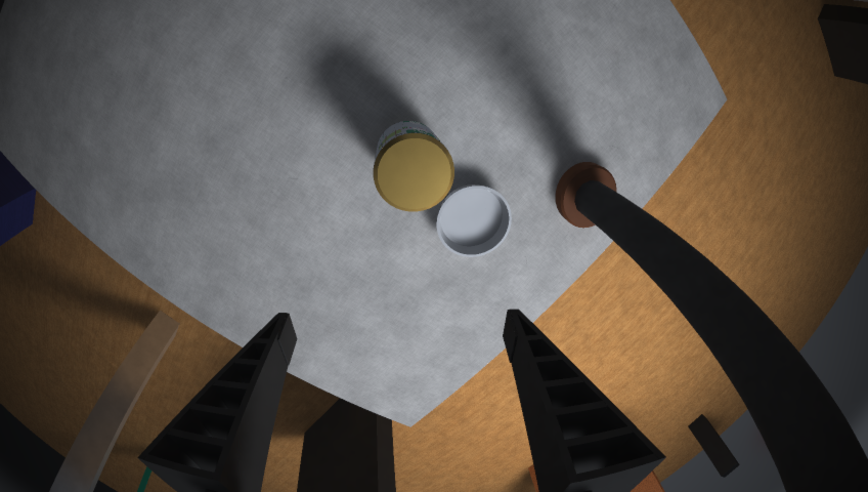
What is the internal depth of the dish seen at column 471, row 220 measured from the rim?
About 17 mm

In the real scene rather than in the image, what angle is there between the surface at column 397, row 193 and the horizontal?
About 0°

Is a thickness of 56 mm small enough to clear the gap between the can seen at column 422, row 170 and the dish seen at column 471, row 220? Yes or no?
No

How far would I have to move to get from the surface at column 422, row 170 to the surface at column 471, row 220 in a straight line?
About 158 mm

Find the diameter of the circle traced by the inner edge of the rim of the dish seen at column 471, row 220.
About 89 mm

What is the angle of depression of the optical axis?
About 63°

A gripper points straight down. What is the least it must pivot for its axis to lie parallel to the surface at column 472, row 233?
About 90°

